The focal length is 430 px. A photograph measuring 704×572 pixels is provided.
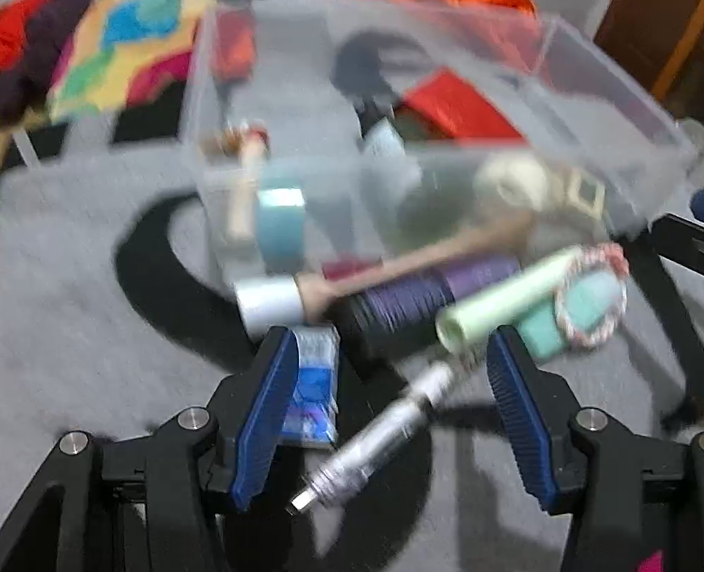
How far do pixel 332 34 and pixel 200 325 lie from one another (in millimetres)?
195

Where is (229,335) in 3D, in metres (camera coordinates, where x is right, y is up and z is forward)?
(-0.051, -0.021, 0.175)

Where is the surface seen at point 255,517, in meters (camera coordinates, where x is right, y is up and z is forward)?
(-0.035, -0.083, 0.134)

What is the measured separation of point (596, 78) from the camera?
23.4cm

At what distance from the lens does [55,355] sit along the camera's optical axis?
6.19 inches

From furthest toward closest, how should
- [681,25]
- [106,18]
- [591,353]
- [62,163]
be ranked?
1. [681,25]
2. [106,18]
3. [62,163]
4. [591,353]

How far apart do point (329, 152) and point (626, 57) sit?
2.38 metres

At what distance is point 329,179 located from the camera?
142 millimetres

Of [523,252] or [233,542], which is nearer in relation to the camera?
[233,542]

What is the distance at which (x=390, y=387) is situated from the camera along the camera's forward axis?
0.17 metres

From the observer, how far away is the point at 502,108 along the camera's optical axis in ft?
0.98

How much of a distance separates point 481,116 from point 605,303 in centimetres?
14.1

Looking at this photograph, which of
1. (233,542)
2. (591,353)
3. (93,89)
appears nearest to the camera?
(233,542)

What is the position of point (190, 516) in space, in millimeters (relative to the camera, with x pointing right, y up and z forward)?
(-27, -38, 59)

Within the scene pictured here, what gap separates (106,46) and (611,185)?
24.69 inches

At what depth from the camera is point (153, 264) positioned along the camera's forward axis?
18.9cm

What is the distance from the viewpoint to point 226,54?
0.24 metres

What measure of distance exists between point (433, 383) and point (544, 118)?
246mm

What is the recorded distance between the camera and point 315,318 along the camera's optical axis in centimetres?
16.9

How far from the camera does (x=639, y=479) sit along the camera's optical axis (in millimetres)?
58

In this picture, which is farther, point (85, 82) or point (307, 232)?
point (85, 82)

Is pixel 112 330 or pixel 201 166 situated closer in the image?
pixel 201 166

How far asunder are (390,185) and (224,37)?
16.7 centimetres
